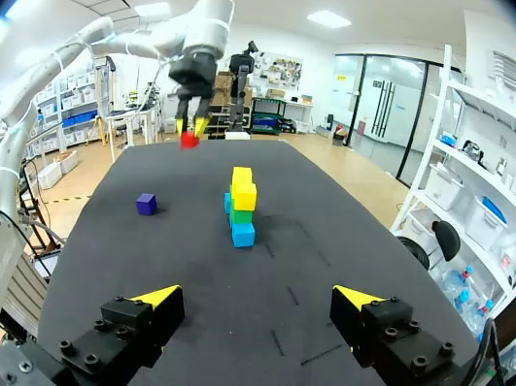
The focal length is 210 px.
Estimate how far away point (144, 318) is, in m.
0.063
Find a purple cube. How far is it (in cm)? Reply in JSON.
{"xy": [147, 202], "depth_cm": 33.7}
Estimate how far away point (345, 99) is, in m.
3.851
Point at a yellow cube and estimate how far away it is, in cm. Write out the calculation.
Pixel: (244, 192)
Edge pixels: (243, 209), (244, 183)
Size in pixels = √((244 − 243)² + (209 − 183)²) = 26 px
Actual size ≈ 3.8 cm
Distance = focal length × actual size ÷ size in pixels = 210 × 3.8 ÷ 26 = 30.7 cm
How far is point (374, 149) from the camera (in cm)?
349.6
